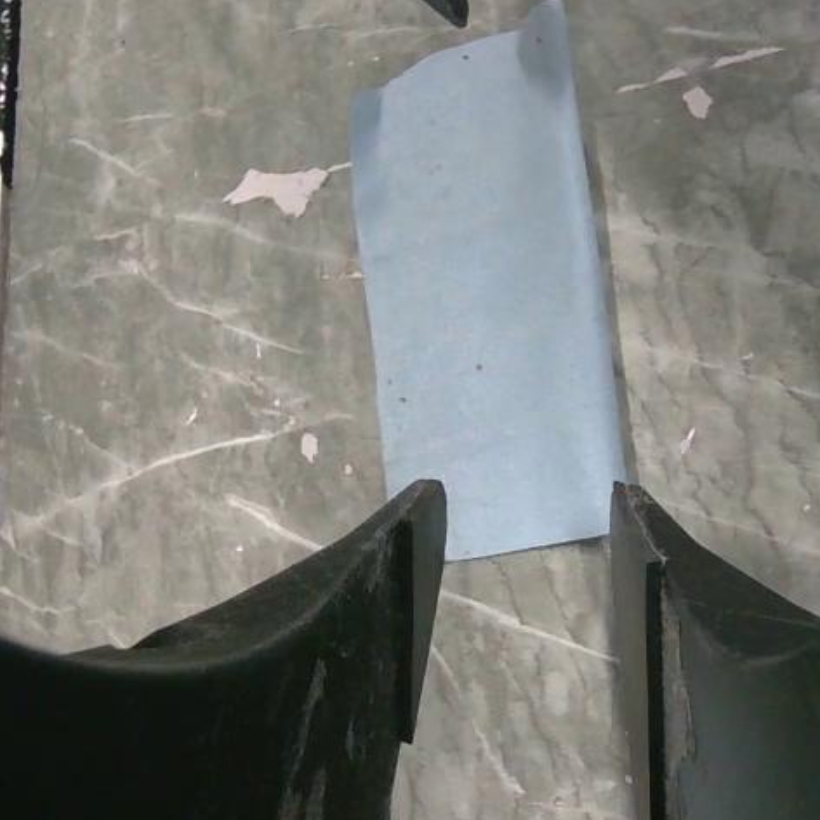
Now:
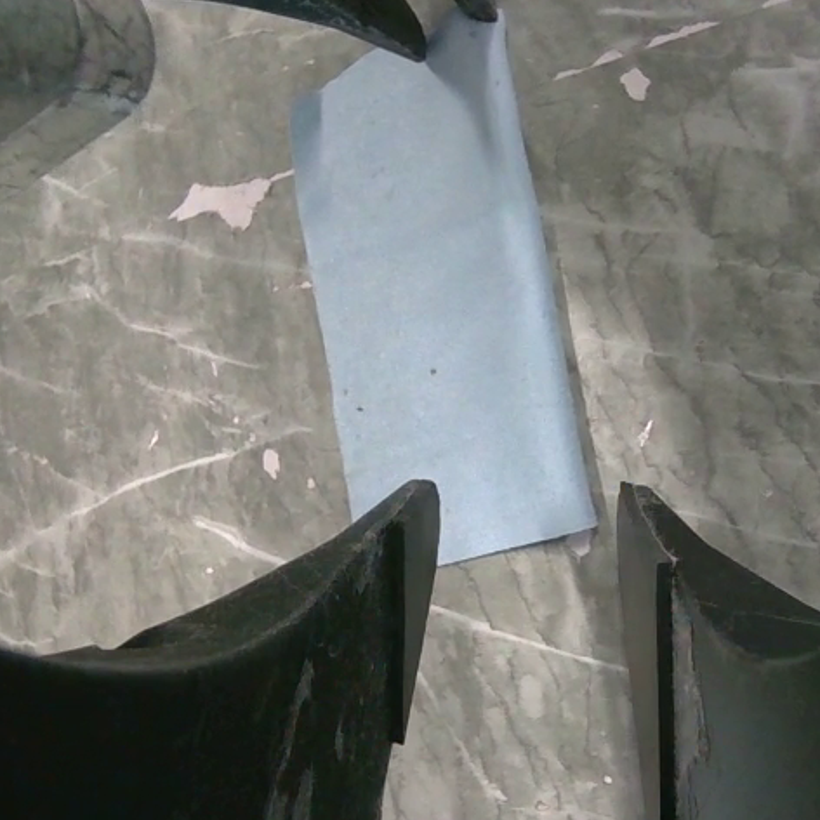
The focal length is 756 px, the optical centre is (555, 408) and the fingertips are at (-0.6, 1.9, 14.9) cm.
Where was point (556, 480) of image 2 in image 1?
[596, 482]
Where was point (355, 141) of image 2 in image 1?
[414, 139]
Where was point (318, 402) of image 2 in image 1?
[361, 390]
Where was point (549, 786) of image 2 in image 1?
[569, 782]
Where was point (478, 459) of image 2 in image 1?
[519, 456]
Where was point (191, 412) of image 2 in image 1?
[232, 392]
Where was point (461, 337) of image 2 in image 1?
[509, 336]
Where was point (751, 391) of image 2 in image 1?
[794, 407]
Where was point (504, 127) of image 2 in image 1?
[564, 135]
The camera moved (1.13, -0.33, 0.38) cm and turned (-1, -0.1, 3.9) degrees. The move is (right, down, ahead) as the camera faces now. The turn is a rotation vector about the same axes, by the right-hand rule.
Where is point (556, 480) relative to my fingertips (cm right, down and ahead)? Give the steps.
Same point in image 1: (596, 482)
Lens distortion: small
With the camera's turn undone = (596, 482) rotated by (1, 0.1, -3.9) degrees = (602, 466)
Disparity in x = 602 - 556 = 46 px
Pixels from centre = 602 - 555 = 47 px
Depth = (focal length × move right - pixels from centre × move ahead) / disparity = (756 × 1.13 - 47 × 0.38) / 46 = (854.28 - 17.86) / 46 = 836.42 / 46 = 18.2 cm
Right of the camera = (x - centre x) × depth / focal length = (556 - 555) × 18.2 / 756 = 0.0 cm
Down from the camera = (y - centre y) × depth / focal length = (480 - 408) × 18.2 / 756 = 1.7 cm
Offset = (right, down, depth) - fingertips = (0.0, 1.7, 18.2) - (-0.6, 1.9, 14.9) = (0.6, -0.2, 3.3) cm
Between the fingers? no
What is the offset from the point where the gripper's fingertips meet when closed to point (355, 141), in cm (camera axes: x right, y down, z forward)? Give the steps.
Same point in image 1: (414, 139)
Lens distortion: small
With the camera's turn undone = (414, 139) rotated by (1, 0.1, -3.9) degrees = (396, 134)
Disparity in x = 396 - 355 = 41 px
Pixels from centre = 396 - 555 = -159 px
Depth = (focal length × move right - pixels from centre × move ahead) / disparity = (756 × 1.13 - (-159) × 0.38) / 41 = (854.28 - (-60.42)) / 41 = 914.7 / 41 = 22.3 cm
Right of the camera = (x - centre x) × depth / focal length = (355 - 555) × 22.3 / 756 = -5.9 cm
Down from the camera = (y - centre y) × depth / focal length = (141 - 408) × 22.3 / 756 = -7.9 cm
Offset = (right, down, depth) - fingertips = (-5.9, -7.9, 22.3) - (-0.6, 1.9, 14.9) = (-5.3, -9.8, 7.4) cm
Between the fingers? no
